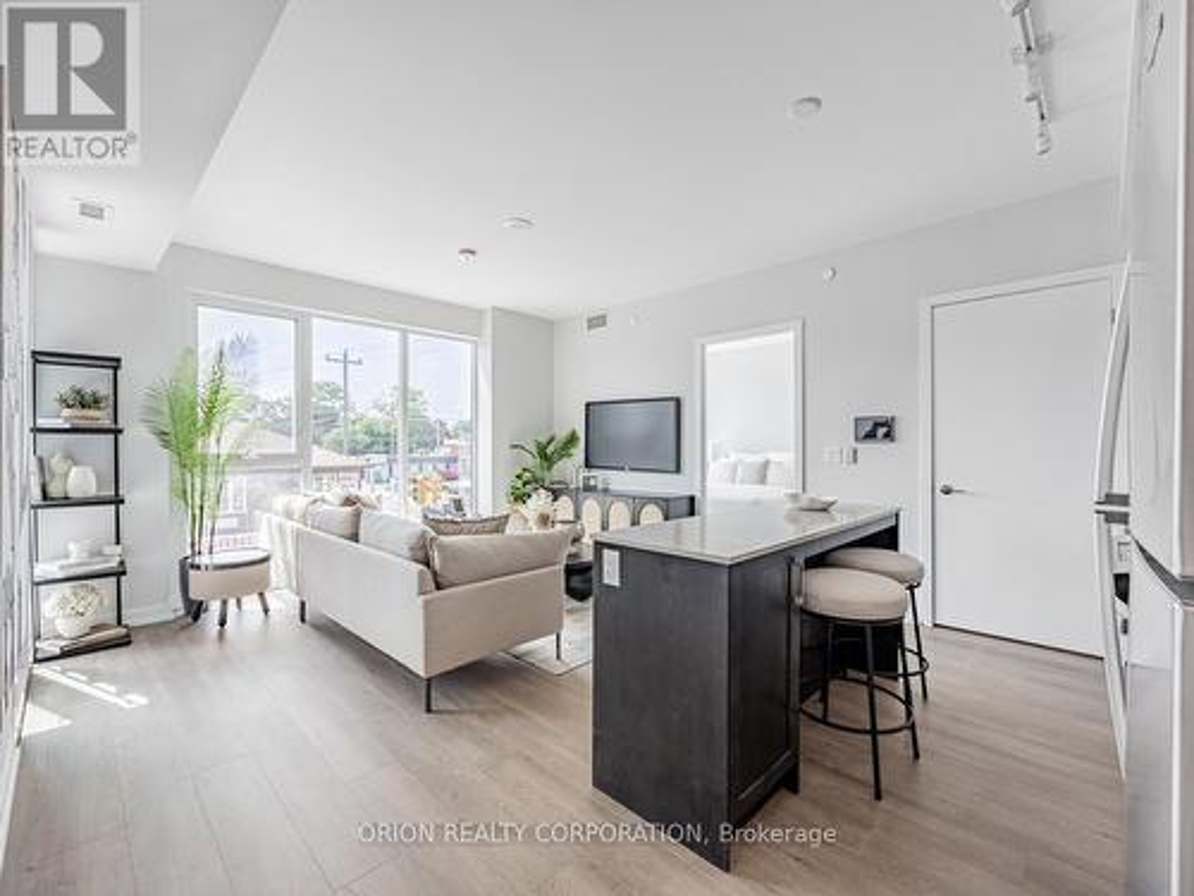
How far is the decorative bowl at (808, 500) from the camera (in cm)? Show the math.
Edge pixels: (785, 495), (837, 503)
Physical span ≈ 25.1 cm
Span in the image = √((837 − 785)² + (503 − 495)²) = 53 px
Focal length ≈ 540 px
Distance from the camera = focal length × physical span ÷ span in the image = 540 × 25.1 ÷ 53 = 255.7 cm
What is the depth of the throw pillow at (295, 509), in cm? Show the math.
Edge pixels: (271, 500), (320, 502)
Physical span ≈ 35.2 cm
Span in the image = √((320 − 271)² + (502 − 500)²) = 49 px
Distance from the camera = focal length × physical span ÷ span in the image = 540 × 35.2 ÷ 49 = 387.9 cm
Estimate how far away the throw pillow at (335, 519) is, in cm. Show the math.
Edge pixels: (303, 517), (359, 525)
Physical span ≈ 34.4 cm
Span in the image = √((359 − 303)² + (525 − 517)²) = 57 px
Distance from the camera = focal length × physical span ÷ span in the image = 540 × 34.4 ÷ 57 = 325.9 cm
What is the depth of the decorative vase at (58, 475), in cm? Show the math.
Edge pixels: (61, 451), (52, 498)
Physical span ≈ 29.4 cm
Span in the image = √((61 − 52)² + (498 − 451)²) = 48 px
Distance from the camera = focal length × physical span ÷ span in the image = 540 × 29.4 ÷ 48 = 330.8 cm
